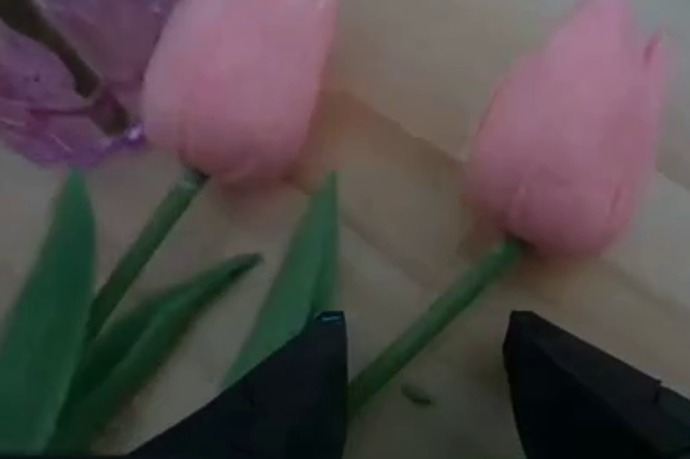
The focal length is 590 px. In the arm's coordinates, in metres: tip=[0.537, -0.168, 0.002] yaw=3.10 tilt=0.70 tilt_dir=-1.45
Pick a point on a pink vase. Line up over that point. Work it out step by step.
Pink vase: at (29, 15)
Where the gripper would land: (435, 333)
Offset right in the picture ≈ -0.068 m
Offset up in the picture ≈ 0.051 m
Picture right, in the arm's axes = (cos(yaw), sin(yaw)) = (cos(3.10), sin(3.10)) = (-0.999, 0.042)
Picture up, in the arm's axes = (-sin(yaw), cos(yaw)) = (-0.042, -0.999)
Move = offset right × picture right + offset up × picture up = -0.068 × (-0.999, 0.042) + 0.051 × (-0.042, -0.999) = (0.066, -0.054) m
Goal = tip + move = (0.537, -0.168) + (0.066, -0.054) = (0.603, -0.222) m
Length of the move = √(0.066² + (-0.054)²) = 0.085 m
Lined up already (within 0.02 m)? 0.085 ≥ 0.02, so no
